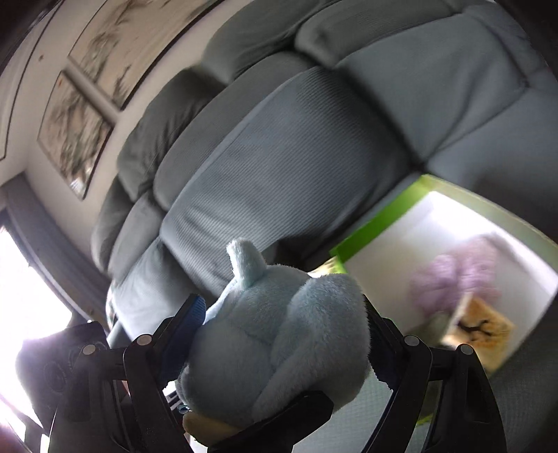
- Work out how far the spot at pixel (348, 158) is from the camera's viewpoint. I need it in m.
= 0.414
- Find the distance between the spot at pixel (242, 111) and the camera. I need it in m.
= 0.548
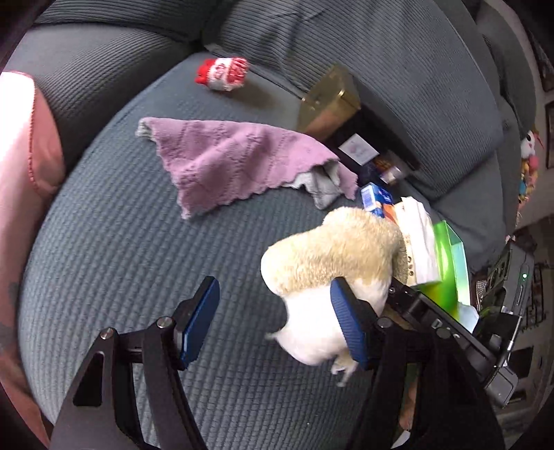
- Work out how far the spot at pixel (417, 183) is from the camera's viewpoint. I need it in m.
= 0.431
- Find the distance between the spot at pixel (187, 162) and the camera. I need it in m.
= 0.150
